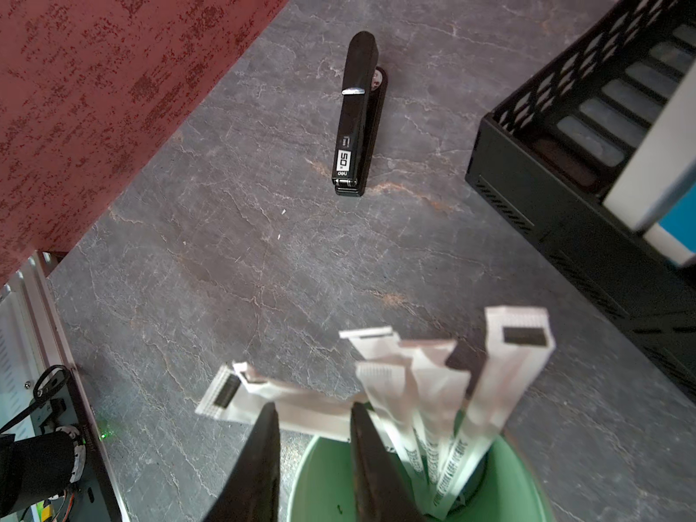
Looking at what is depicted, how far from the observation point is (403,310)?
0.287 m

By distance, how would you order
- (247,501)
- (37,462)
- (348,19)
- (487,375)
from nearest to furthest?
(247,501) < (487,375) < (37,462) < (348,19)

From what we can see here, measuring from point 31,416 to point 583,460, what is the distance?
596 mm

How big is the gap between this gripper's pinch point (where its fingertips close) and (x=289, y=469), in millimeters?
230

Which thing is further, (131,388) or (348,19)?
(348,19)

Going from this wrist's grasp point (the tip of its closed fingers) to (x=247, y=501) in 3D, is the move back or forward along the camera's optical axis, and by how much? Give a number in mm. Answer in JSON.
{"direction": "back", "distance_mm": 35}

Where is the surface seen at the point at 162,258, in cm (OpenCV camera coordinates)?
(-24.9, -0.4, 36.7)

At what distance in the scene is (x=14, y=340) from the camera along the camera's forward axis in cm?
39.3

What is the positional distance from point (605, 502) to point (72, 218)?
71.1 cm

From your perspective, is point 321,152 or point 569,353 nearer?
point 569,353

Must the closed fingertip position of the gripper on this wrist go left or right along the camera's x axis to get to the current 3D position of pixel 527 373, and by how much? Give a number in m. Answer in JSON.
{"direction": "right", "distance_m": 0.058}

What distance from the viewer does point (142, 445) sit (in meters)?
0.313

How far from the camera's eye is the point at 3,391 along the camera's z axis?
1.232ft

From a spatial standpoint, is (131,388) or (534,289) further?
(131,388)

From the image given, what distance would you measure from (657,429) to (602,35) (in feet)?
0.873

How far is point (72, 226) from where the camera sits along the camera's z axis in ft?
1.474

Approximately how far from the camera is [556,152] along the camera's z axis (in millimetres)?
289

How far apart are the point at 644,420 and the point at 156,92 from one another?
0.640 m

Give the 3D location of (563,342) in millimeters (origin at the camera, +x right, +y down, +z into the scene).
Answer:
(170, 60, 256)

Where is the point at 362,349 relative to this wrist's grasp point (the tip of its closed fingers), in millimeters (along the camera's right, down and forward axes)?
(14, -23, -3)

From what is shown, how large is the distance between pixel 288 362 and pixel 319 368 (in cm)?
3.4

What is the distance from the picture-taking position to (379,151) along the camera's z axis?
0.330 m

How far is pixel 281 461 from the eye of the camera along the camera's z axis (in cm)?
27.8

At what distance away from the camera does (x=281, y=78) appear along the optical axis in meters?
0.388

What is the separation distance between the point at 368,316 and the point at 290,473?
15.6 centimetres

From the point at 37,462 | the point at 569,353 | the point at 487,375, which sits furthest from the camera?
the point at 37,462

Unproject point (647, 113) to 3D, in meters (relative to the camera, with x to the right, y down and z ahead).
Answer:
(0.253, -0.118, 0.278)
